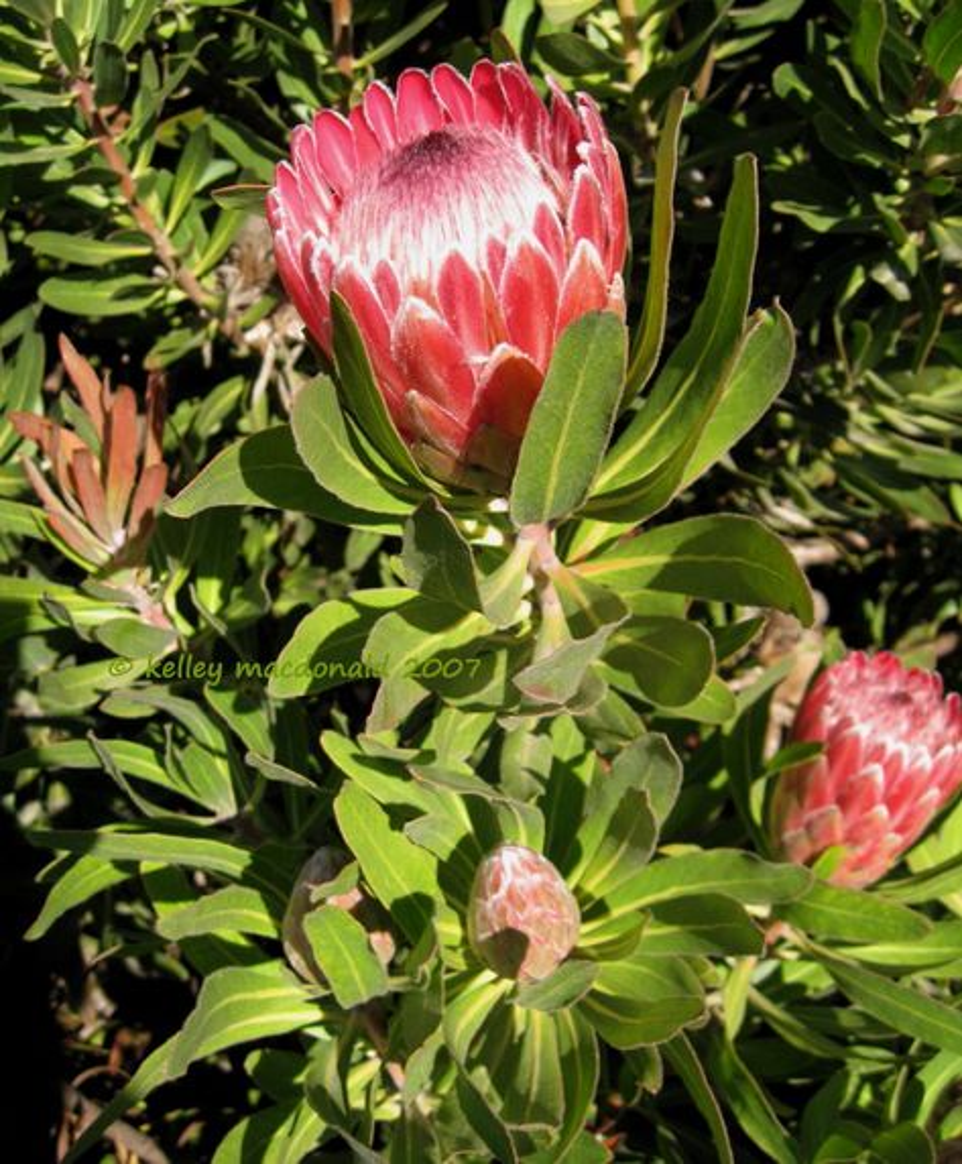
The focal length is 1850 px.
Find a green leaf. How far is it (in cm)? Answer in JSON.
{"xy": [688, 373], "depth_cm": 45.7}
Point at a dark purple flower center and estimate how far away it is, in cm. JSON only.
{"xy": [440, 202], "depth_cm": 43.0}
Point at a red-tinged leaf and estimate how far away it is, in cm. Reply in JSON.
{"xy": [121, 454], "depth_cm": 54.8}
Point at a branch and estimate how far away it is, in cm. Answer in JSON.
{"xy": [145, 212], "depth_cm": 63.1}
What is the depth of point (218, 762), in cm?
58.3
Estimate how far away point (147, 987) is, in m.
0.74
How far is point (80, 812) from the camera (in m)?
0.70
